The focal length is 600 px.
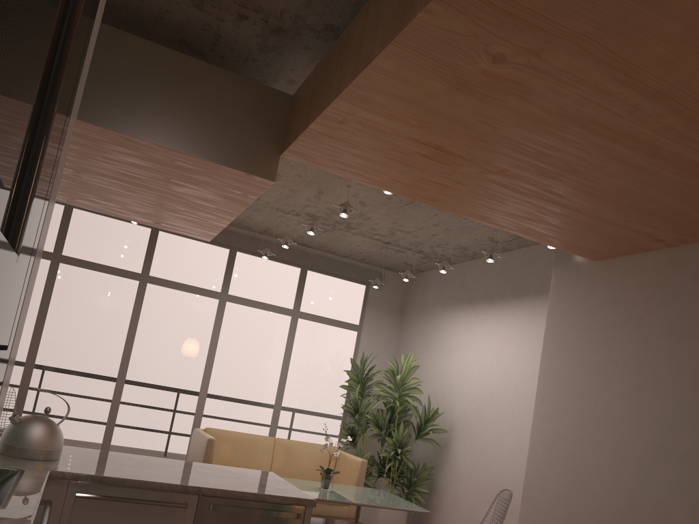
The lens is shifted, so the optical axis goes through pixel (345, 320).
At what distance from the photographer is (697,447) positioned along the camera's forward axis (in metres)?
3.59

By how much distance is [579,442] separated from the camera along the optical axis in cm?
442

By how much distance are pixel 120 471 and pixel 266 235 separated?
18.9ft

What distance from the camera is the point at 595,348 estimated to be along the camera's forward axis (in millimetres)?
4472

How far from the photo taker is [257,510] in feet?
9.16

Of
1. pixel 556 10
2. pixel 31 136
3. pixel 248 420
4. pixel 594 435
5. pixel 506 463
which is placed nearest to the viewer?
pixel 31 136

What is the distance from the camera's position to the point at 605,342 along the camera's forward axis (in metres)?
4.40

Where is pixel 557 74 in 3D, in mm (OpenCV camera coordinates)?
(833, -967, 2363)

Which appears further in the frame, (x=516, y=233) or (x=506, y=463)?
(x=506, y=463)

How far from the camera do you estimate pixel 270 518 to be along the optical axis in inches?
111

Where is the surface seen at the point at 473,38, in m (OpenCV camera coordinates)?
(0.48, -1.05, 2.24)

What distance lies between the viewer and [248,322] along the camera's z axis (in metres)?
8.06

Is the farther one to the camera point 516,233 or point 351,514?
point 351,514

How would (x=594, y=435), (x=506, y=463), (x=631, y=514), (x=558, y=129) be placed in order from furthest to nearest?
(x=506, y=463)
(x=594, y=435)
(x=631, y=514)
(x=558, y=129)

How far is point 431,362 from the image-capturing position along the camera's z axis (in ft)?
26.0

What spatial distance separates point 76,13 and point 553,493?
15.7 feet

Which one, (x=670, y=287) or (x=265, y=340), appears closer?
(x=670, y=287)

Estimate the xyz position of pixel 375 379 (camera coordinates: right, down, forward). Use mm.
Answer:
(445, 862, 8766)

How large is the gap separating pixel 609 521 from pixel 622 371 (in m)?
1.02

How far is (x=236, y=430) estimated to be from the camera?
793cm

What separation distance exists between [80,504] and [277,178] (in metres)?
4.03

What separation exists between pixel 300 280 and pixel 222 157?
4831 millimetres

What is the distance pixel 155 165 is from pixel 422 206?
2.92 m
